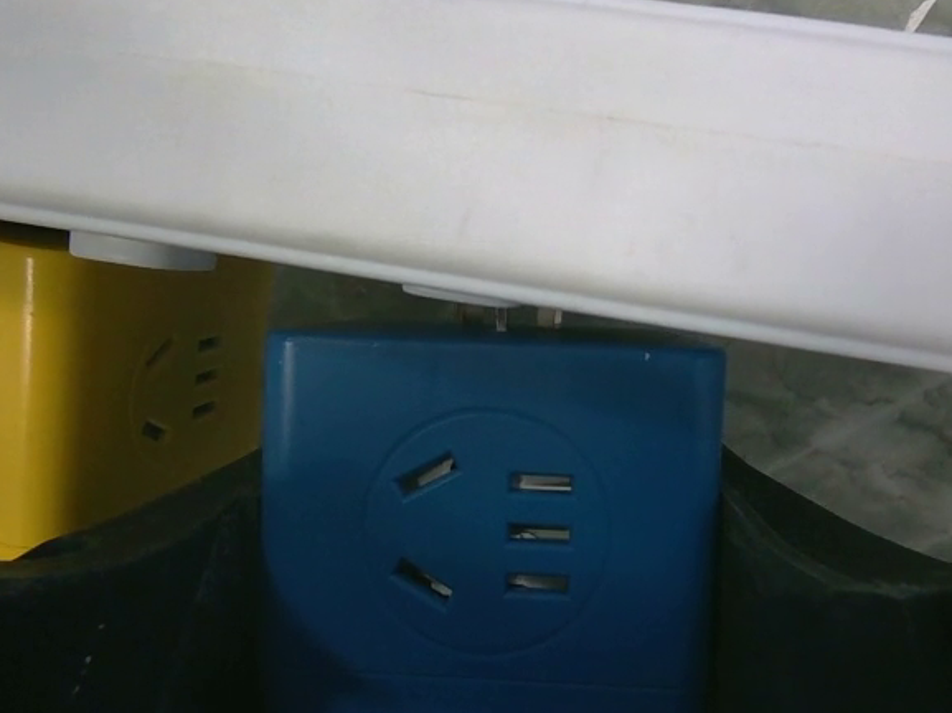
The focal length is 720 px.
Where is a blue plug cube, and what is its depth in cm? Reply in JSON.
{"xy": [494, 462], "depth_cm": 9.0}
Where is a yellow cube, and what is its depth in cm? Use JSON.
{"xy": [42, 377], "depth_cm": 9.9}
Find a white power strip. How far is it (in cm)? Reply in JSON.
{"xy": [796, 182], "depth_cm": 7.4}
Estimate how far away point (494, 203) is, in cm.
7.7
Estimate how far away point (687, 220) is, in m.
0.07
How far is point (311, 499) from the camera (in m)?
0.09
